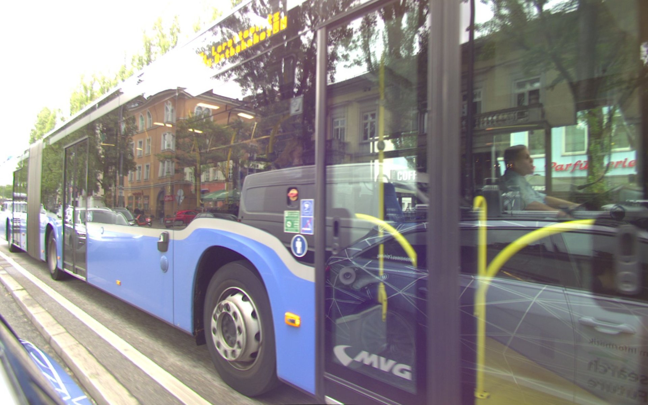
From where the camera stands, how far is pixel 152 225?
10.6ft

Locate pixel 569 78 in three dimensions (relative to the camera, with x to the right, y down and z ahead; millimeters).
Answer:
(812, -389, 1093)

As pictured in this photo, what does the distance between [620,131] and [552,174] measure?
0.22 metres

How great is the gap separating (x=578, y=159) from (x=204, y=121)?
8.09 feet

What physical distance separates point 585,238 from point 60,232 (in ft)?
23.9

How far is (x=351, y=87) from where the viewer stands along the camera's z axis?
5.10 feet

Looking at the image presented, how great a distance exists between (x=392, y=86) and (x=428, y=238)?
2.75 m

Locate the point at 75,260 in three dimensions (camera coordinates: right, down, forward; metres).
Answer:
(-3.85, 0.91, 5.34)

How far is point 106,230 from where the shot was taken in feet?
13.7

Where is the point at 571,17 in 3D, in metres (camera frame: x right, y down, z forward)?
(0.84, -0.59, 1.12)

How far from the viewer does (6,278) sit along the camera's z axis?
6.53m

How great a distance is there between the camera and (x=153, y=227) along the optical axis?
10.6 ft

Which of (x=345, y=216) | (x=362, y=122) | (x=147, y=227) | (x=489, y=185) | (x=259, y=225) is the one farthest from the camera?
(x=259, y=225)

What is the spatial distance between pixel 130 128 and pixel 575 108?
4.04 m

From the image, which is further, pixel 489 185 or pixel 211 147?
pixel 211 147

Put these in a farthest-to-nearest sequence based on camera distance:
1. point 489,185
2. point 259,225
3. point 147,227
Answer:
point 259,225 → point 147,227 → point 489,185

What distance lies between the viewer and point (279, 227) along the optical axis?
5698 mm

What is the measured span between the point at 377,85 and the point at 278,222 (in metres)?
4.36

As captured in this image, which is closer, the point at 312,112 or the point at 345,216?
the point at 312,112

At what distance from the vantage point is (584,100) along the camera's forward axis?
1096mm

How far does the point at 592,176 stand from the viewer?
1073 millimetres

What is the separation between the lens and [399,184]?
5.36 feet

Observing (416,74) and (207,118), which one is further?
(207,118)
